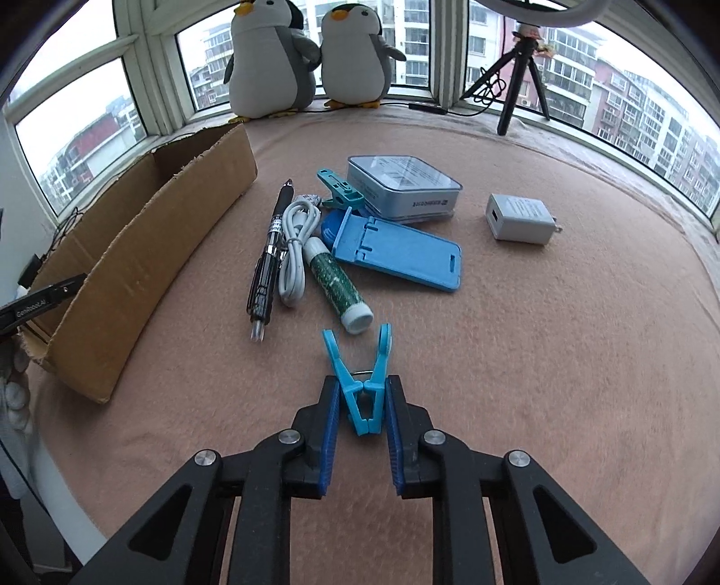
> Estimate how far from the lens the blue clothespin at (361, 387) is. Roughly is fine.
Looking through the camera, the blue clothespin at (361, 387) is about 11 centimeters away.
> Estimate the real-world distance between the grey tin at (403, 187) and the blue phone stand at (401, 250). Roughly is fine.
The Euclidean distance from the grey tin at (403, 187) to the blue phone stand at (401, 250) measures 4 centimeters.
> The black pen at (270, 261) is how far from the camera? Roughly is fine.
The distance from the camera to the black pen at (270, 261) is 15 centimeters.
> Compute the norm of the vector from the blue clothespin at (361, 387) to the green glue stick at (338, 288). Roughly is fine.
The direct distance between the blue clothespin at (361, 387) and the green glue stick at (338, 288) works out to 6 centimeters.
